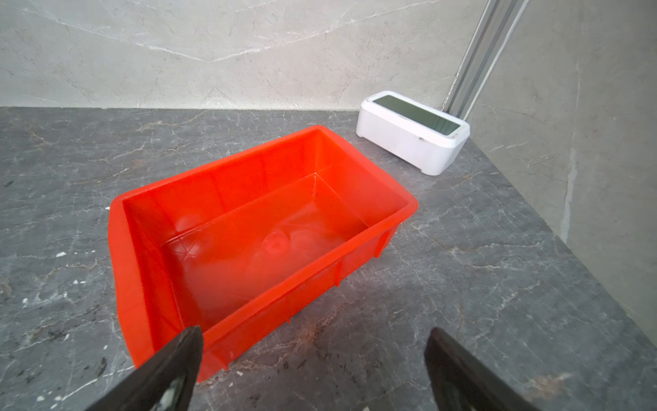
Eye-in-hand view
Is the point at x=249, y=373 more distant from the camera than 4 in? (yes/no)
yes
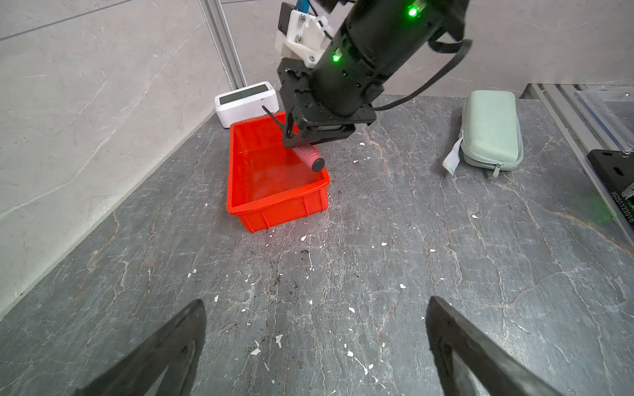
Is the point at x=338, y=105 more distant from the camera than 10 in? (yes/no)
no
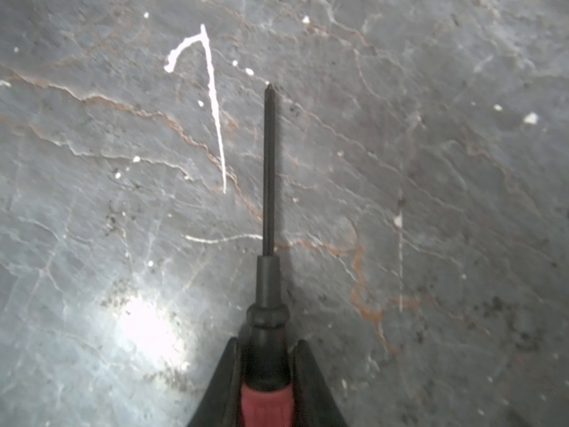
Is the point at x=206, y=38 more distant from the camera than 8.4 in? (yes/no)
no
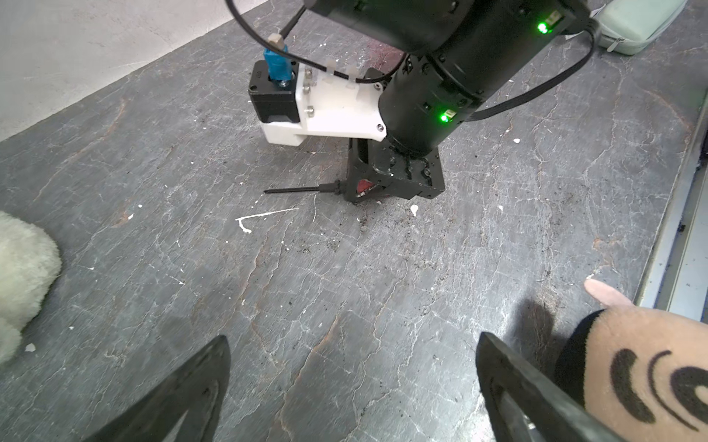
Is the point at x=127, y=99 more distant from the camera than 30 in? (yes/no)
no
